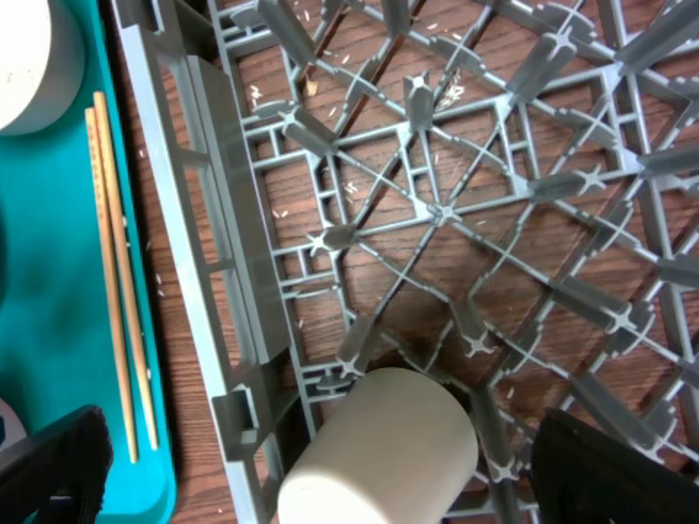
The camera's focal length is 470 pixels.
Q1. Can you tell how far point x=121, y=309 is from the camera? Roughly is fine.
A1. roughly 307 millimetres

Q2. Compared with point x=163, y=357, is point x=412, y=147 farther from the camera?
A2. no

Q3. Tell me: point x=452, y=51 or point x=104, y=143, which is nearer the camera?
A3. point x=452, y=51

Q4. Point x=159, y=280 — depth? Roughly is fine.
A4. roughly 303 millimetres

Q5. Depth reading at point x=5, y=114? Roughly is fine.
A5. roughly 295 millimetres

